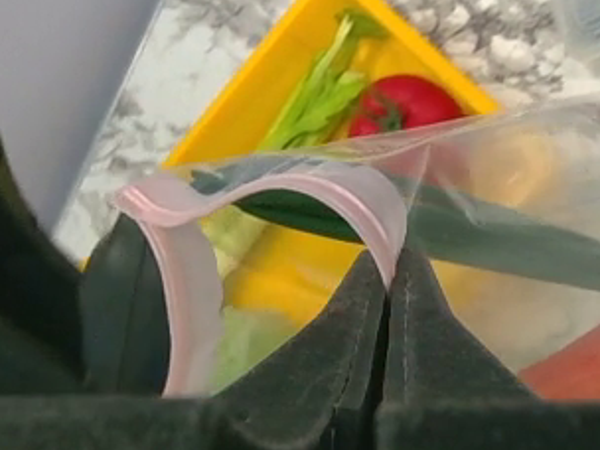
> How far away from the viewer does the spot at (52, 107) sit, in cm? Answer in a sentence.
From where the picture was taken, the spot at (52, 107) is about 78.6 cm away.
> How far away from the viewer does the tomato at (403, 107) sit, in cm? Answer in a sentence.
From where the picture was taken, the tomato at (403, 107) is about 47.9 cm away.
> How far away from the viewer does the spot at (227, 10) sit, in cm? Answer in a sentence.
From where the picture was taken, the spot at (227, 10) is about 70.3 cm away.
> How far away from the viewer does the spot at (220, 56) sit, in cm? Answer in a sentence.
From where the picture was taken, the spot at (220, 56) is about 69.5 cm away.
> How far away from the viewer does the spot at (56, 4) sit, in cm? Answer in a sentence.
From where the picture was taken, the spot at (56, 4) is about 75.1 cm away.
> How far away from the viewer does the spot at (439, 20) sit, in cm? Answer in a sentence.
From where the picture was taken, the spot at (439, 20) is about 55.7 cm away.
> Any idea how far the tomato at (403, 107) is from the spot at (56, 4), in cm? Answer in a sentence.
The spot at (56, 4) lies at a distance from the tomato at (403, 107) of about 41.9 cm.
